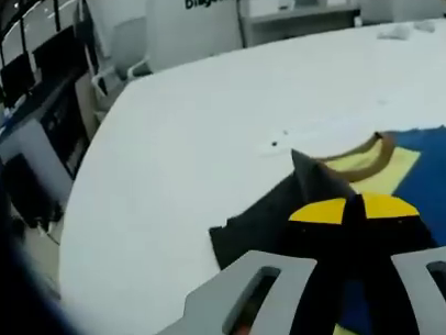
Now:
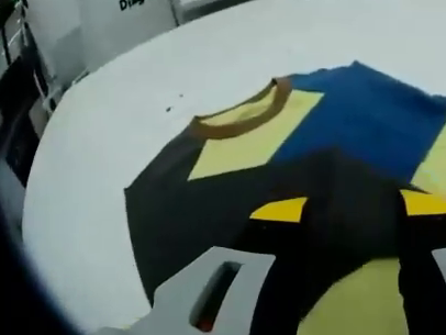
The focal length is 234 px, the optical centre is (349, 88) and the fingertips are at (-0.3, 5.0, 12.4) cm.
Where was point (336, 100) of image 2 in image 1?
[430, 160]
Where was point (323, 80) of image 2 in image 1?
[419, 140]
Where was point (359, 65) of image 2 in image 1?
out of view
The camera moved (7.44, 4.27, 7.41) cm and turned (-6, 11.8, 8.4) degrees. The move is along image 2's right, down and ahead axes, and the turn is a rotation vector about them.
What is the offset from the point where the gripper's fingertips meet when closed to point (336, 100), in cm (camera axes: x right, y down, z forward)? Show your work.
Match in image 1: (430, 160)
Lens distortion: too large to triangulate
Depth by eye ≈ 25.8 cm
Right of the camera = (x − centre x) × depth ÷ focal length = (336 − 349) × 25.8 ÷ 234 = -1.4 cm
Down from the camera = (y − centre y) × depth ÷ focal length = (100 − 88) × 25.8 ÷ 234 = 1.3 cm
Offset = (right, down, depth) − fingertips = (-1.4, 1.3, 25.8) − (-0.3, 5.0, 12.4) = (-1.1, -3.7, 13.4) cm
Between the fingers? no
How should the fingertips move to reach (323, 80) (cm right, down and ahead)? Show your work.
Match in image 1: (419, 140)
Lens distortion: too large to triangulate
Depth by eye ≈ 29.1 cm
Right of the camera = (x − centre x) × depth ÷ focal length = (323 − 349) × 29.1 ÷ 234 = -3.2 cm
Down from the camera = (y − centre y) × depth ÷ focal length = (80 − 88) × 29.1 ÷ 234 = -1.0 cm
Offset = (right, down, depth) − fingertips = (-3.2, -1.0, 29.1) − (-0.3, 5.0, 12.4) = (-2.9, -6.0, 16.7) cm
Between the fingers? no
